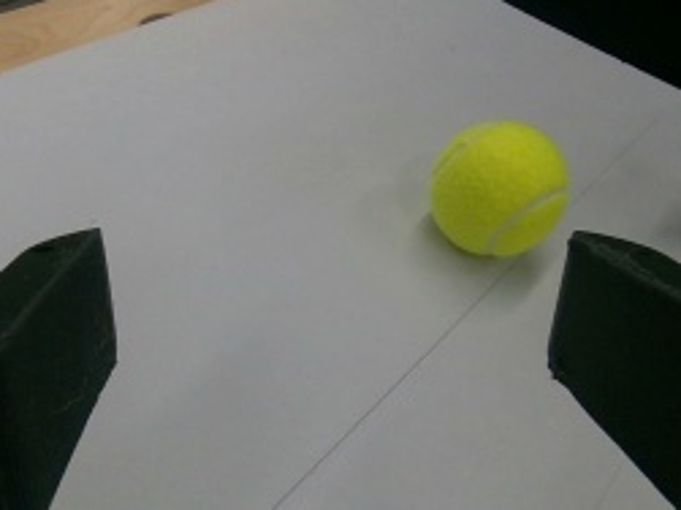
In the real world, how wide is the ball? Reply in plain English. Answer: Roughly 6.1 centimetres.
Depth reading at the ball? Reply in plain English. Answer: The camera is 26.9 centimetres from the ball.
